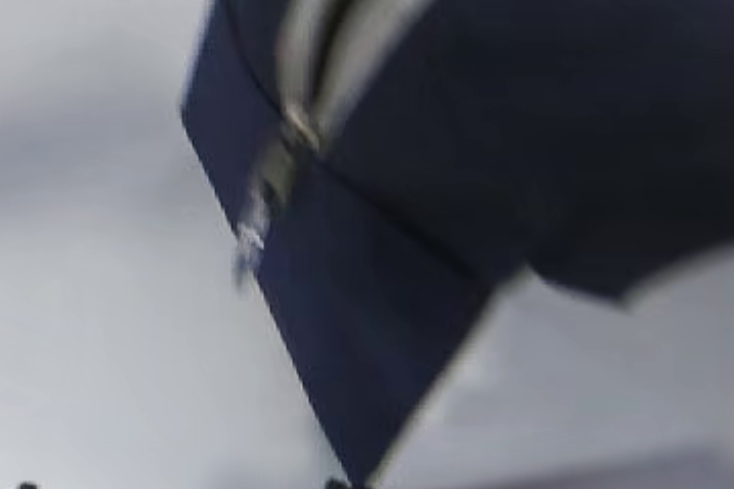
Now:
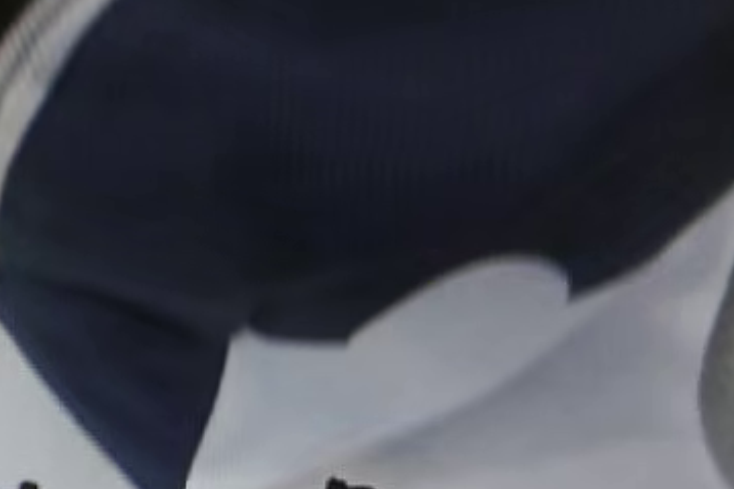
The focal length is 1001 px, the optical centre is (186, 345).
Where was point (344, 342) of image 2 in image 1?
[617, 300]
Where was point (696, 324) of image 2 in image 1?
out of view
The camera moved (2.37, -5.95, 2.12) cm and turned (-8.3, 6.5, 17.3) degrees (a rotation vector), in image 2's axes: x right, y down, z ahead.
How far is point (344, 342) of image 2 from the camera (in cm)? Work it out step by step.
Match in image 1: (617, 300)
Lens distortion: small
With the camera's turn undone = (617, 300) rotated by (8.3, -6.5, -17.3) degrees = (445, 51)
Disparity in y = 51 − 342 = -291 px
Pixels from centre = 51 − 345 = -294 px
Depth = (focal length × move down − pixels from centre × move ahead) ÷ disparity = (1001 × (-5.95) − (-294) × 2.12) ÷ (-291) = (-5955.95 − (-623.28)) ÷ (-291) = -5332.67 ÷ (-291) = 18.3 cm
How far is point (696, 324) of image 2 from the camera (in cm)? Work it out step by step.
Match in image 1: out of view, so can't triangulate
Depth ≈ 32.4 cm
